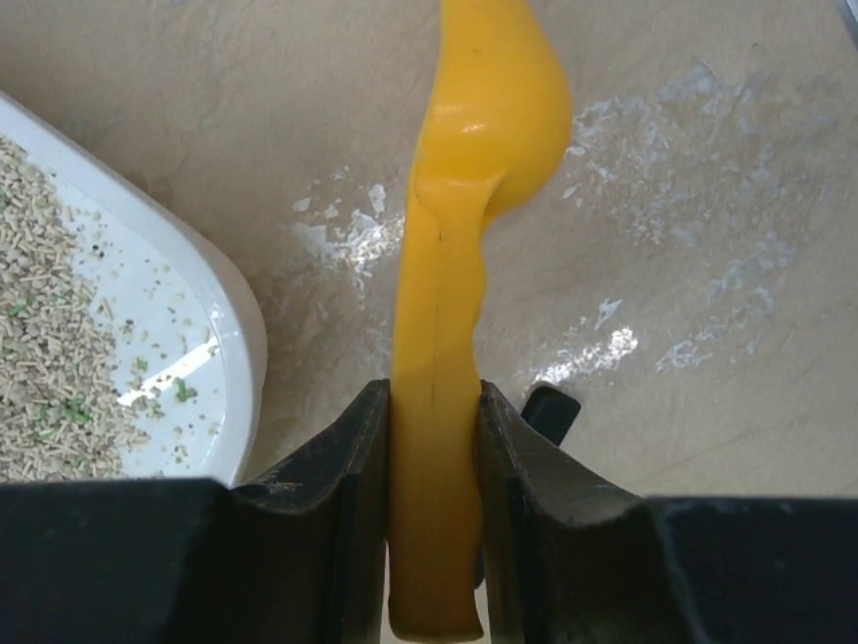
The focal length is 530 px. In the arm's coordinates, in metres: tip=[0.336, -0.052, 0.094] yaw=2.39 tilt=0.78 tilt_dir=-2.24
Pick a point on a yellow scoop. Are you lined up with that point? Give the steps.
Yellow scoop: at (496, 133)
Going straight down, the gripper lands at: (434, 393)
Offset right in the image ≈ 0.016 m
Offset up in the image ≈ 0.071 m
Image right, in the arm's axes = (cos(yaw), sin(yaw)) = (cos(2.39), sin(2.39)) = (-0.731, 0.683)
Image up, in the arm's axes = (-sin(yaw), cos(yaw)) = (-0.683, -0.731)
Move = offset right · image right + offset up · image up = 0.016 · (-0.731, 0.683) + 0.071 · (-0.683, -0.731) = (-0.060, -0.041) m
Goal = tip + move = (0.336, -0.052) + (-0.060, -0.041) = (0.276, -0.093) m
Length of the move = √((-0.060)² + (-0.041)²) = 0.073 m
Lined up (within 0.02 m)? 0.073 ≥ 0.02, so no
